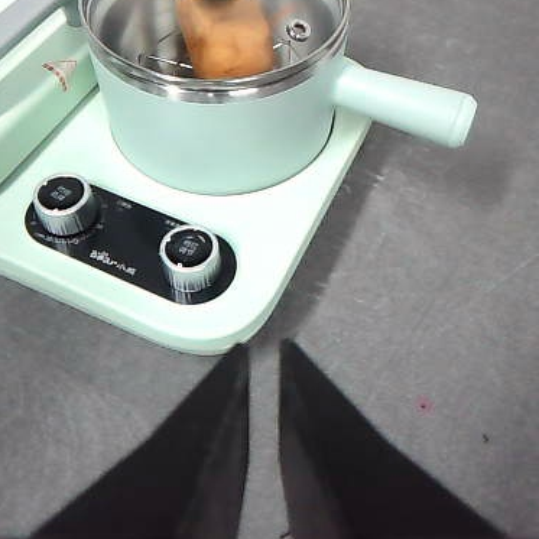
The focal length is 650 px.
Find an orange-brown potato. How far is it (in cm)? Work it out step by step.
Location: (226, 32)
Edge pixels: (183, 37), (269, 28)
Size in pixels = sqrt((269 - 183)**2 + (37 - 28)**2) = 86 px
Physical size ~ 5.1 cm
Depth = focal length * physical size / size in pixels = 650 * 5.1 / 86 = 38.5 cm
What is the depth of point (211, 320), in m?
0.35
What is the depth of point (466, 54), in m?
0.57
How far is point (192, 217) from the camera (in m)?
0.40
